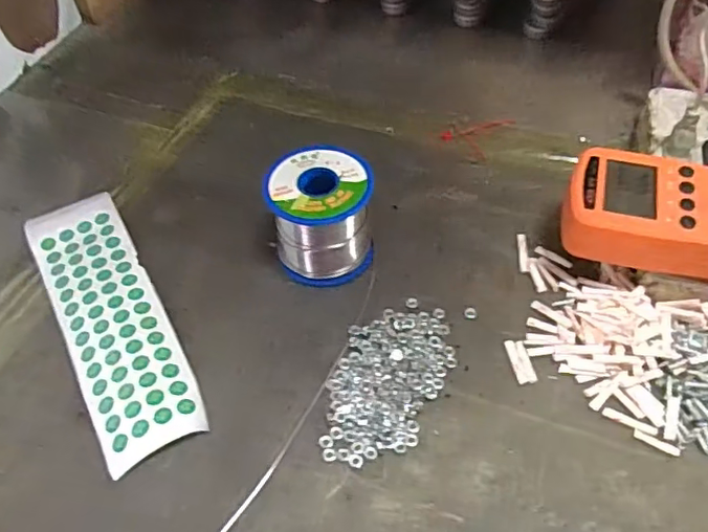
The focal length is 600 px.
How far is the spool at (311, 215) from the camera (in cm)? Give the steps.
Opposite edges: (318, 145), (318, 286)
True size ≈ 9.1 cm
Size in pixels = 286 - 145 = 141 px
Distance = focal length * true size / size in pixels = 600 * 9.1 / 141 = 38.7 cm
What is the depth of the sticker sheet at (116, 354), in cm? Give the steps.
Opposite edges: (74, 203), (160, 449)
True size ≈ 16.5 cm
Size in pixels = sqrt((160 - 74)^2 + (449 - 203)^2) = 261 px
Distance = focal length * true size / size in pixels = 600 * 16.5 / 261 = 37.9 cm
